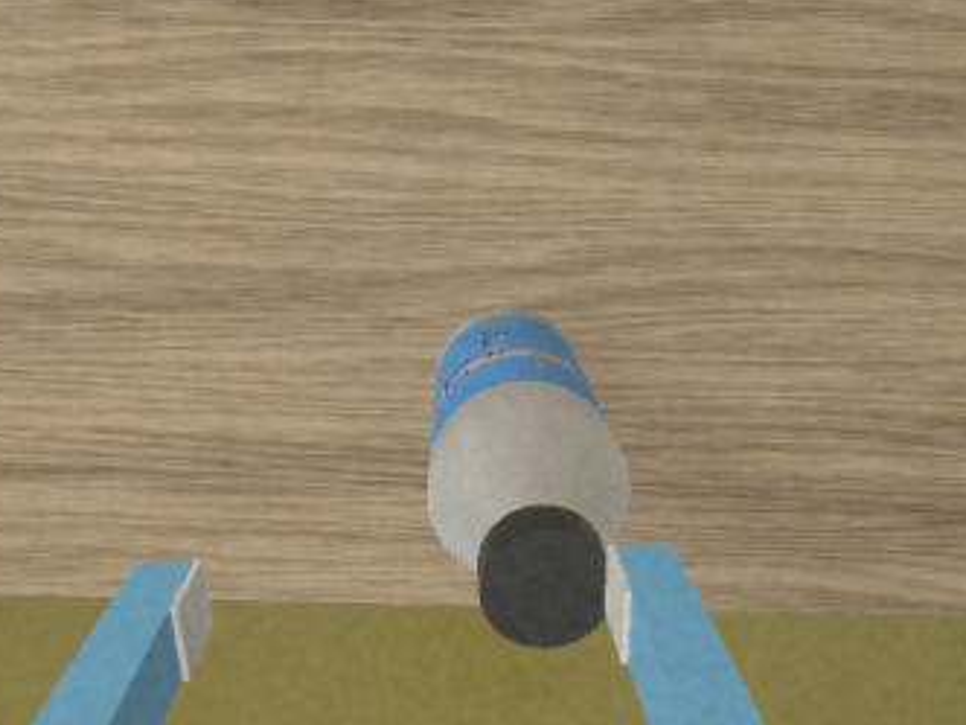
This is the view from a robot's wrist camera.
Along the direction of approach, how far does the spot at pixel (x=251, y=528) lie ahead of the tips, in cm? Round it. 19 cm
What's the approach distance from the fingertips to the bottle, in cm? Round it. 5 cm
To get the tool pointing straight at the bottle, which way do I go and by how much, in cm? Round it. 3 cm right, 0 cm up
